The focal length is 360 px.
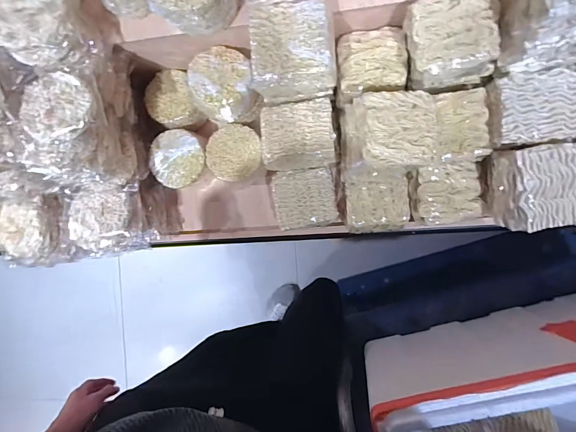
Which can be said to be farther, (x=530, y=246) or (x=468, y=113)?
(x=530, y=246)

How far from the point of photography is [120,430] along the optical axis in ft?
1.643

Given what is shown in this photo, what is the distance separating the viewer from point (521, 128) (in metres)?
0.558

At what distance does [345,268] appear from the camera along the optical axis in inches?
54.80

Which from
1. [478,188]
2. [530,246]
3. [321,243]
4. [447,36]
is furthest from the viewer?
[321,243]

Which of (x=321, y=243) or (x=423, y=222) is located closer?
(x=423, y=222)

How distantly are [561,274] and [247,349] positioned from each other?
2.190 feet

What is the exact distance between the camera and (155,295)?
61.95 inches

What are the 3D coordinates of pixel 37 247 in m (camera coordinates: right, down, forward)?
(-0.479, 0.059, 0.689)

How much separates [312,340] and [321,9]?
595 mm

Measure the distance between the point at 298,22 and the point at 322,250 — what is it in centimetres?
99.9

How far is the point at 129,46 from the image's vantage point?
646 millimetres

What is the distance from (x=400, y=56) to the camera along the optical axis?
59.9cm

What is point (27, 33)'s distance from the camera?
1.695 ft

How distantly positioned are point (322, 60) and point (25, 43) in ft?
1.406

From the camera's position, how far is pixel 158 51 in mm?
668

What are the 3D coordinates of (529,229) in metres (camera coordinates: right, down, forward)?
(0.370, 0.020, 0.548)

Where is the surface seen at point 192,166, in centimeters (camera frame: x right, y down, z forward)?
(-19.2, -10.0, 72.7)

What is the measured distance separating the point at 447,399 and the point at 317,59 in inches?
19.88

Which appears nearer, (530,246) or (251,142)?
(251,142)

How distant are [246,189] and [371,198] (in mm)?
274

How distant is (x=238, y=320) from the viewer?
1.555 metres

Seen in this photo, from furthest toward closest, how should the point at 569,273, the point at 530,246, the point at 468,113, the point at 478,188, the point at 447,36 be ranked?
the point at 530,246 → the point at 569,273 → the point at 478,188 → the point at 468,113 → the point at 447,36
